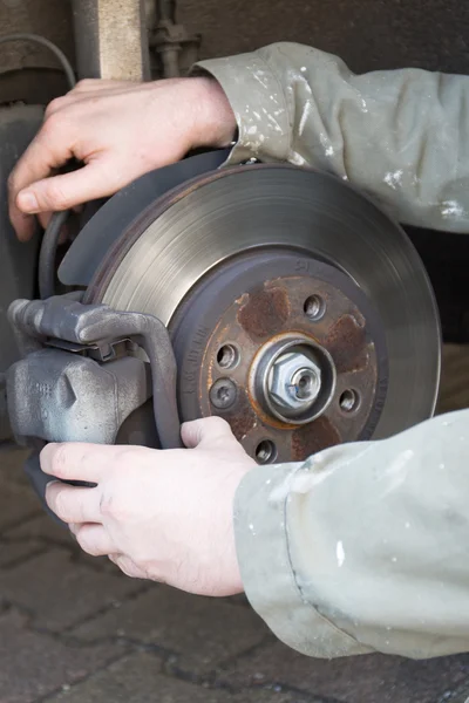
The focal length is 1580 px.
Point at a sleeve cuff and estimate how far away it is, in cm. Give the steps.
Pixel: (277, 567)
Edges: (246, 476), (317, 656)
Size in pixels = sqrt((317 - 246)**2 + (656 - 476)**2) = 193 px
Actual size ~ 12.1 cm
Distance = focal length * actual size / size in pixels = 1580 * 12.1 / 193 = 99.1 cm
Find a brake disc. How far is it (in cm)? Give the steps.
Pixel: (283, 308)
Edges: (138, 217), (434, 403)
Size in pixels = sqrt((434 - 138)**2 + (403 - 217)**2) = 350 px
Actual size ~ 26.3 cm
Distance = focal length * actual size / size in pixels = 1580 * 26.3 / 350 = 118.7 cm
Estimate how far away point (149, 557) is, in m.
1.029
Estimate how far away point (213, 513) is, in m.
1.005
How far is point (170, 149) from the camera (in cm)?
123.1
